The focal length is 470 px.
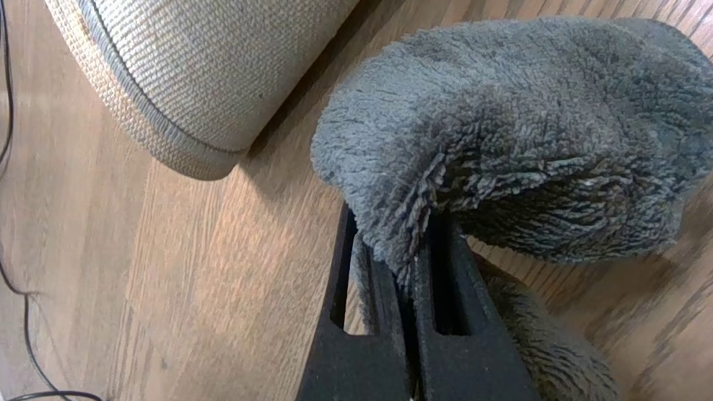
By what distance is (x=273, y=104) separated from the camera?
0.933 ft

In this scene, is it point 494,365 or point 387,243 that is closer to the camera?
point 494,365

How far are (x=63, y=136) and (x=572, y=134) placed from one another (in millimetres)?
704

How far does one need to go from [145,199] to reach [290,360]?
0.832 ft

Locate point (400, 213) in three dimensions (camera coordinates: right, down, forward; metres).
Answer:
(0.010, 0.003, 0.101)

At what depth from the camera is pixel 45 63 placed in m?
0.656

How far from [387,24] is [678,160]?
0.623 ft

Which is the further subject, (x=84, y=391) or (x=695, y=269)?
(x=84, y=391)

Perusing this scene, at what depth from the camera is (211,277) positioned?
436mm

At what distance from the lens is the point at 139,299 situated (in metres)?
0.540

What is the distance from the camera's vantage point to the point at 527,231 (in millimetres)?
133

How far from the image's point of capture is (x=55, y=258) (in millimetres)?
727

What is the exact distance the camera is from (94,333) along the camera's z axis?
649mm

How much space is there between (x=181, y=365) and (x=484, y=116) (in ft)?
1.577

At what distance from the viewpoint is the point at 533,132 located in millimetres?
111

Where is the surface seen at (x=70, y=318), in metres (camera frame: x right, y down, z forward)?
(-0.436, 0.180, 0.706)

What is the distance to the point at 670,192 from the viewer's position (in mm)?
131

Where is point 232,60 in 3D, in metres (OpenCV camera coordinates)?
(-0.063, -0.071, 0.238)

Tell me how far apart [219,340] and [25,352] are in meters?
0.716

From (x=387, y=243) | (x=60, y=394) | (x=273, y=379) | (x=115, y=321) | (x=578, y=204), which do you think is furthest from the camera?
(x=60, y=394)

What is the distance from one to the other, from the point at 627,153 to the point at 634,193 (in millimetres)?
14

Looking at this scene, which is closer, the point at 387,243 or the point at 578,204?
the point at 387,243

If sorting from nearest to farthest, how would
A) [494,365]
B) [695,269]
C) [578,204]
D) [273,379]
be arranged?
[494,365] < [578,204] < [695,269] < [273,379]
